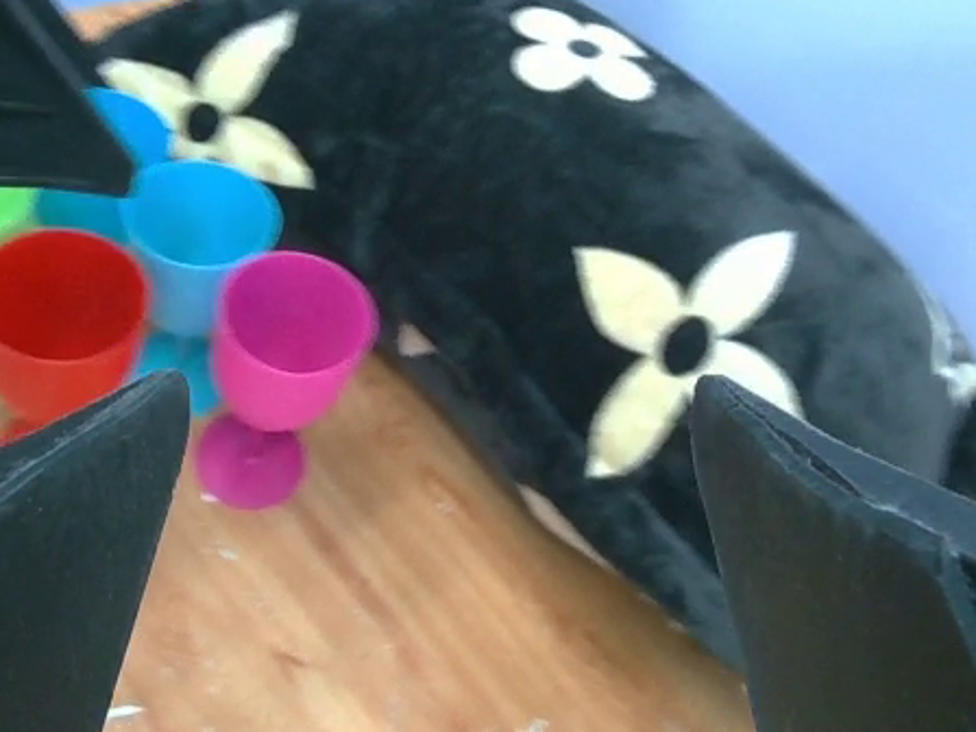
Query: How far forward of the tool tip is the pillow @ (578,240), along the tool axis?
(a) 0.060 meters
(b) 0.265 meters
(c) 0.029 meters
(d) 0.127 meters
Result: b
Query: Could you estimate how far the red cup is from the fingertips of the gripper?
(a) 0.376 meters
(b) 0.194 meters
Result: a
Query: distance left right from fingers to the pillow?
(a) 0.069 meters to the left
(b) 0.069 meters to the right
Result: b
